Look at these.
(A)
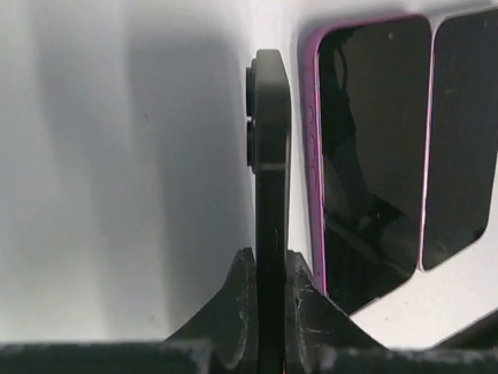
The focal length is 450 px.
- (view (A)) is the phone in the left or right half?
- right
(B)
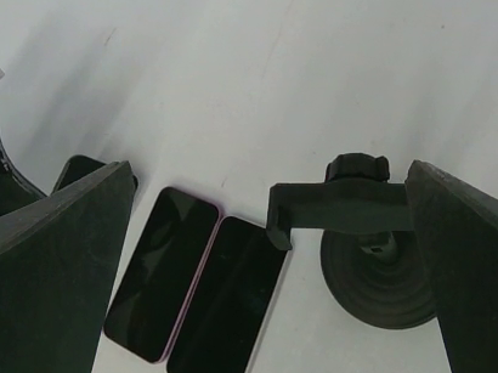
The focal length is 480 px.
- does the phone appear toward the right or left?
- left
